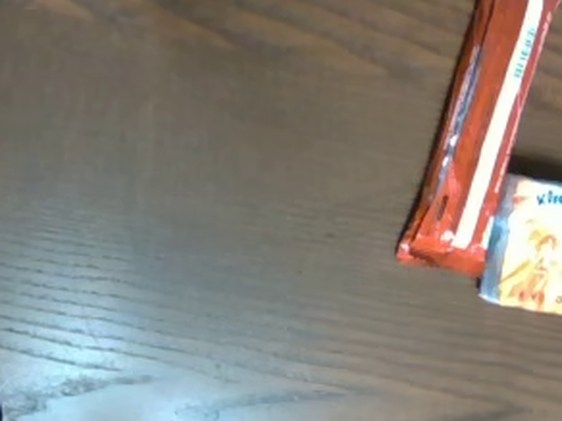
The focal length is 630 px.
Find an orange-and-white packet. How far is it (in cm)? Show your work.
Location: (447, 231)
Endpoints: (447, 106), (517, 127)
Size in pixels = sqrt((517 - 447)^2 + (127 - 106)^2) = 73 px
Actual size: about 4.0 cm
Depth = focal length * actual size / size in pixels = 630 * 4.0 / 73 = 34.5 cm
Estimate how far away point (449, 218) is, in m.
0.347
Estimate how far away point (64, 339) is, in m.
0.327
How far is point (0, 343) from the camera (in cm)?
32.1
